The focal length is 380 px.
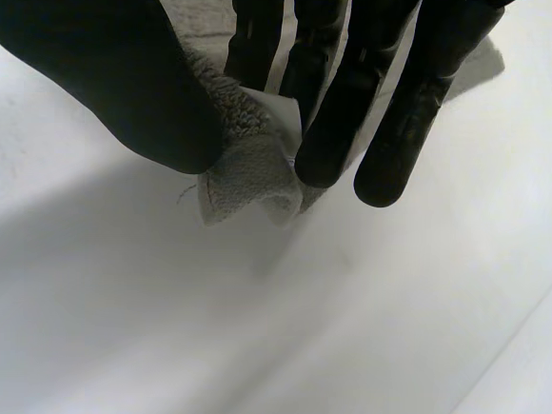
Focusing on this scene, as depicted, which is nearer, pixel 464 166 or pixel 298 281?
pixel 298 281

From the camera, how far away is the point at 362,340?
23.6 cm

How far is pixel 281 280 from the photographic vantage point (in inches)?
8.58

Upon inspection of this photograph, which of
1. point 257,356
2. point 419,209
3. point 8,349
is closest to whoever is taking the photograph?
point 8,349

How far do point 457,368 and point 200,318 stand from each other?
18.4 cm

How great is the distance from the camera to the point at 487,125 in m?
0.314

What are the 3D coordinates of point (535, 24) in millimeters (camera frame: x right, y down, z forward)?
(261, -184, 377)

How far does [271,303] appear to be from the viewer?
0.703 ft

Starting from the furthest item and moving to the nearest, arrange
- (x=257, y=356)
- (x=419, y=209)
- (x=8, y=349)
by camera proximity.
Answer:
1. (x=419, y=209)
2. (x=257, y=356)
3. (x=8, y=349)

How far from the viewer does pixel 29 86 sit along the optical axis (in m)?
0.174

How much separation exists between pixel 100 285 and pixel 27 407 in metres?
0.062

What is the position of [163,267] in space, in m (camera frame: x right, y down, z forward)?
(-0.058, 0.031, 0.192)

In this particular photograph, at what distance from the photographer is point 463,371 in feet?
0.866

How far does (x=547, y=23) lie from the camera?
38.7 centimetres

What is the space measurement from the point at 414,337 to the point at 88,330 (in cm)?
19.7

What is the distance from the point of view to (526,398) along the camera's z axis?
0.280 metres

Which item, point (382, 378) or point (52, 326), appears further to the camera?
point (382, 378)

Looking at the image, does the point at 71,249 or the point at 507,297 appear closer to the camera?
the point at 71,249

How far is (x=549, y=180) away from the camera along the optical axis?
0.336 metres

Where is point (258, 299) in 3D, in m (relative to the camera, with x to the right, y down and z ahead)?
(-0.010, 0.051, 0.211)

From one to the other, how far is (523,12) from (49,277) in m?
0.464

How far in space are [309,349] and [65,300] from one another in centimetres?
13.4

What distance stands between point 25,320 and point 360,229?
0.191 meters
